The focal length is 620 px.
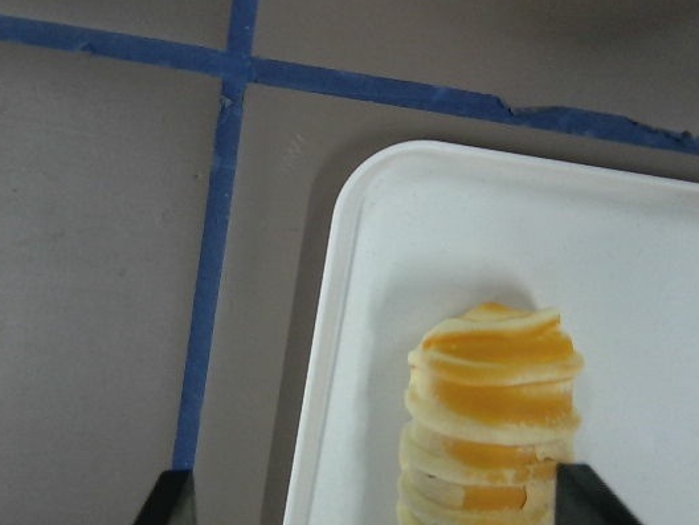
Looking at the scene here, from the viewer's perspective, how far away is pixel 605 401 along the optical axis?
266 millimetres

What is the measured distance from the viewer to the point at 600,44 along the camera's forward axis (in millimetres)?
238

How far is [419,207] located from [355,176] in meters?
0.029

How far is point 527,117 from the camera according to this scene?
9.60 inches

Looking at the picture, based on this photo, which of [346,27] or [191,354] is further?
[191,354]

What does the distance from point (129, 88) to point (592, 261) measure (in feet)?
0.654

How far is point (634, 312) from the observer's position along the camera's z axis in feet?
0.846

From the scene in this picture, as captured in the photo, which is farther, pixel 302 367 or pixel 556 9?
pixel 302 367

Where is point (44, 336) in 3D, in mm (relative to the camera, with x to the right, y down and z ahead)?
(-133, 32, 264)

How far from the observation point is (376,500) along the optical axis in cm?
27.6

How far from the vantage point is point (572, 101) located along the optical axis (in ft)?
0.796

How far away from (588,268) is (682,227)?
3.9 cm

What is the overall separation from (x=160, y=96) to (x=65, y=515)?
0.643 feet

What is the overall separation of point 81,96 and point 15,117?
2.9cm

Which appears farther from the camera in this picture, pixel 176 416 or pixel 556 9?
pixel 176 416

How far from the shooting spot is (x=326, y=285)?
25.3 centimetres

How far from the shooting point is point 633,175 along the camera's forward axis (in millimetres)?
243

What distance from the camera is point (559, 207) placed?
0.817 ft

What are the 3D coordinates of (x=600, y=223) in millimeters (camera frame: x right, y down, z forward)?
(100, -16, 251)

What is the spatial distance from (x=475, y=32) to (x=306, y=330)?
137 mm

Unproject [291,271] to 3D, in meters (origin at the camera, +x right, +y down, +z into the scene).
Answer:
(-0.024, 0.004, 0.257)
